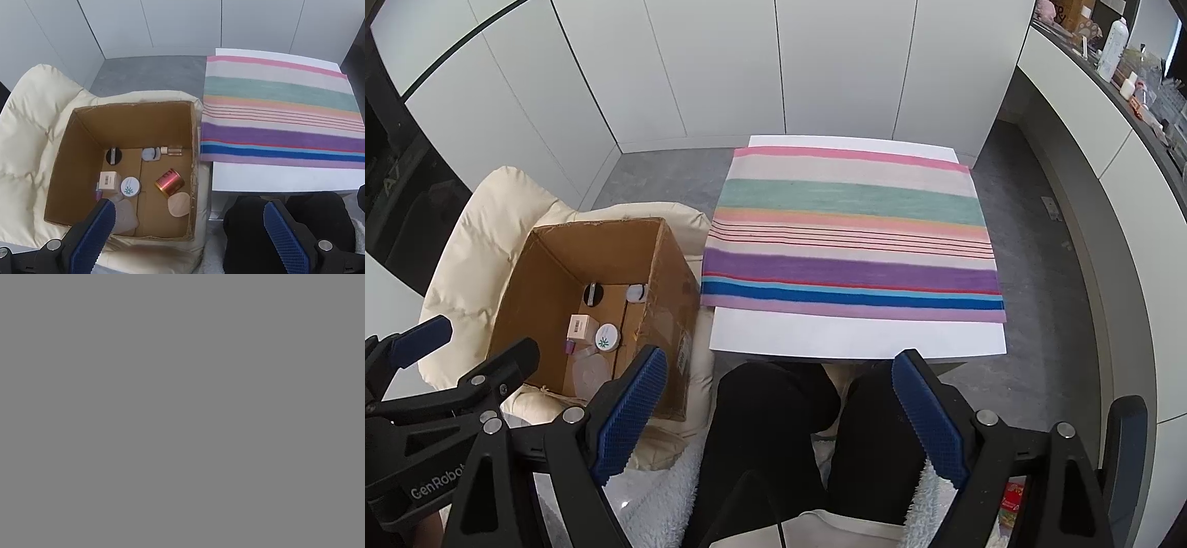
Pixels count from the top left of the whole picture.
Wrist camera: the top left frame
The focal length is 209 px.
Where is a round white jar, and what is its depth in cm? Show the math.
Location: (130, 187)
Edges: (130, 176), (130, 197)
Apparent size = 197 - 176 = 21 px
Real size ≈ 5.7 cm
Depth = focal length * real size / apparent size = 209 * 5.7 / 21 = 56.7 cm
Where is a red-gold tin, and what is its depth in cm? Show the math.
Location: (169, 183)
Edges: (160, 191), (179, 175)
Apparent size = sqrt((179 - 160)^2 + (191 - 175)^2) = 25 px
Real size ≈ 6.4 cm
Depth = focal length * real size / apparent size = 209 * 6.4 / 25 = 53.5 cm
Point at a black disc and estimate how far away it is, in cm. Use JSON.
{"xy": [113, 155], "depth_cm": 59.5}
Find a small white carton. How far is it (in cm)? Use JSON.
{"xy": [109, 180], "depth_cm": 53.4}
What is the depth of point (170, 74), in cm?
131.2
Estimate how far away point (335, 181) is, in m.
0.486
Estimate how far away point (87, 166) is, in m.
0.508
